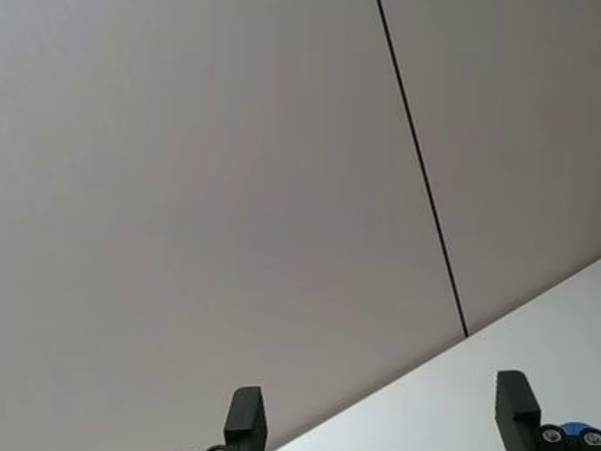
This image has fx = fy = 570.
the spot at pixel x=585, y=143 depth ... 624 mm
the spot at pixel x=45, y=77 depth ... 427 mm
the spot at pixel x=231, y=353 depth ... 517 mm
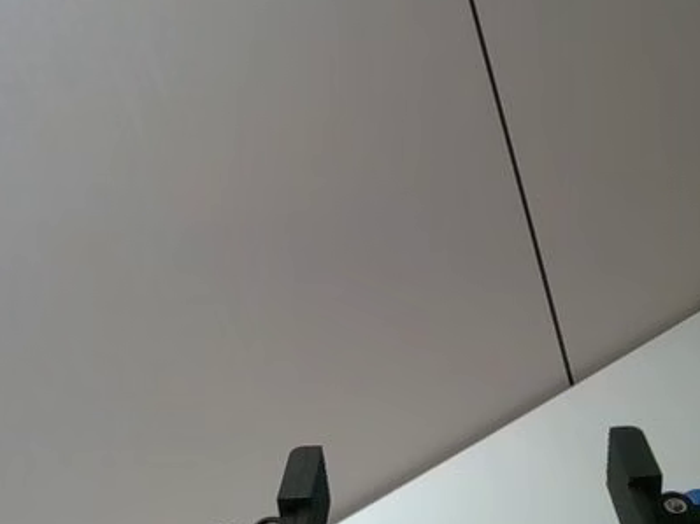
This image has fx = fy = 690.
the spot at pixel x=525, y=28 depth ... 525 mm
the spot at pixel x=121, y=332 depth ... 472 mm
the spot at pixel x=335, y=347 depth ... 525 mm
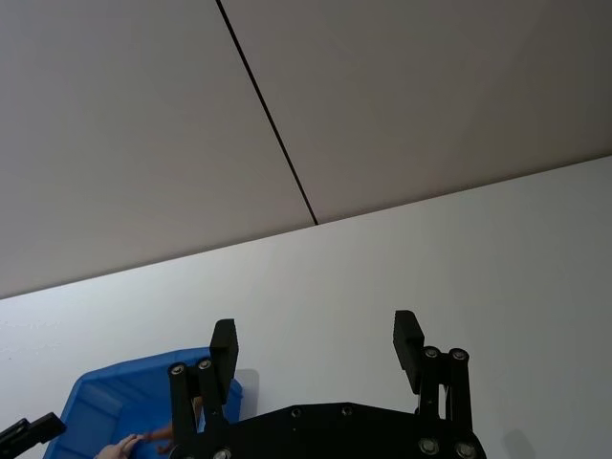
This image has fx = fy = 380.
the spot at pixel x=572, y=117 depth ... 442 mm
the spot at pixel x=217, y=273 depth ... 575 mm
the spot at pixel x=214, y=381 depth ... 138 mm
